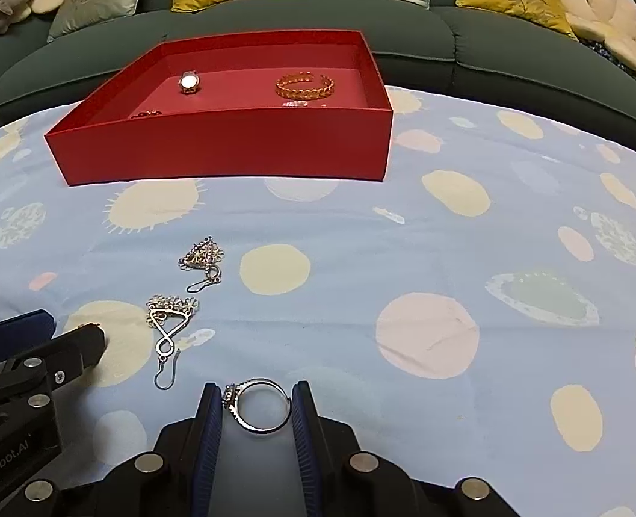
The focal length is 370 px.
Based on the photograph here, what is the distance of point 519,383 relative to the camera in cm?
14.0

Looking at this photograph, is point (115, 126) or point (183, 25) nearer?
point (115, 126)

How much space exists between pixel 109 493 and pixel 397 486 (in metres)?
0.061

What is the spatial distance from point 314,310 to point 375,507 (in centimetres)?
10.8

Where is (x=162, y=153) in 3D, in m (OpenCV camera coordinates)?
(-0.100, -0.072, 0.223)

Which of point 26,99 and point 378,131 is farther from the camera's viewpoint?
point 26,99

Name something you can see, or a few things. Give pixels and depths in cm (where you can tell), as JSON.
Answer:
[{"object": "silver ring", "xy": [259, 407]}, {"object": "cloth", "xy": [435, 243], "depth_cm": 19.7}]

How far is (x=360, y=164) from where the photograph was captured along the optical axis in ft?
0.741

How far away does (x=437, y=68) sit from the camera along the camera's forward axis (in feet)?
2.529

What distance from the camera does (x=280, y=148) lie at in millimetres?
220

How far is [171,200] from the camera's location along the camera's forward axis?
22.1 centimetres

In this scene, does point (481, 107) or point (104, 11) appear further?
point (104, 11)

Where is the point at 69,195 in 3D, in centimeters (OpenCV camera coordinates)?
(-18.6, -5.4, 23.4)

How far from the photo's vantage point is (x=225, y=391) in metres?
0.136

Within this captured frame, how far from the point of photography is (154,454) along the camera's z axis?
7.1 centimetres

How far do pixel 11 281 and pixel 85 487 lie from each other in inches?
7.34

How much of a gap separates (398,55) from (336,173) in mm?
691

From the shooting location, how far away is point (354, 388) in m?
0.139
